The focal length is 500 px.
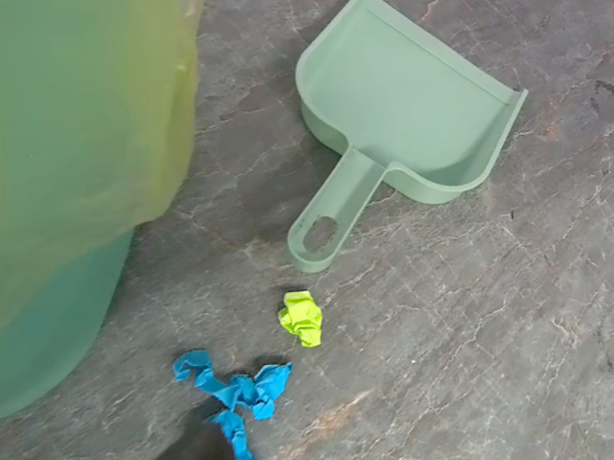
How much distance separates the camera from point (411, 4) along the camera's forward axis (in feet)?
1.240

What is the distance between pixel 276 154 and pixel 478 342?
0.554 ft

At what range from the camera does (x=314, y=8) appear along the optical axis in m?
0.371

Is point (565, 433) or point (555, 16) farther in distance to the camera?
point (555, 16)

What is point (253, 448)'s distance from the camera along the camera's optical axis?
29.5 centimetres

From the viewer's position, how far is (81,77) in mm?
130

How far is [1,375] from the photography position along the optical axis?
228 mm

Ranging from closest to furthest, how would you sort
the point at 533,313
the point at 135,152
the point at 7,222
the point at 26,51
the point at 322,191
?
1. the point at 26,51
2. the point at 7,222
3. the point at 135,152
4. the point at 322,191
5. the point at 533,313

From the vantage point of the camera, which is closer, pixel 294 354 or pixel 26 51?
pixel 26 51

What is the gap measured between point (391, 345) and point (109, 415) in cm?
14.1

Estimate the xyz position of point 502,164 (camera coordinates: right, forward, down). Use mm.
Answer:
(139, 343, -43)

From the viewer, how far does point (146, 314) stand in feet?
1.022

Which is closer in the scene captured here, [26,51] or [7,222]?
[26,51]

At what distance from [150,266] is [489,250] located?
0.653 feet

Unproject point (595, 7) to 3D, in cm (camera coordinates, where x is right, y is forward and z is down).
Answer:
(25.6, 39.1, -18.8)

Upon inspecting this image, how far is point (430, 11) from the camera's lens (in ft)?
1.237

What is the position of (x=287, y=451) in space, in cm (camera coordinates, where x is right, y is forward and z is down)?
(-0.5, 29.3, 10.6)

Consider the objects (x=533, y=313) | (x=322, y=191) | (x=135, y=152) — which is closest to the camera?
(x=135, y=152)

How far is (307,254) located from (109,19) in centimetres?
17.1

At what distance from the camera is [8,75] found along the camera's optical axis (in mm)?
114

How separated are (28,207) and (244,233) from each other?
0.188m

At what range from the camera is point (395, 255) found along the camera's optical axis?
32.3cm

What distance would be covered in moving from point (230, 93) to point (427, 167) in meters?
0.134
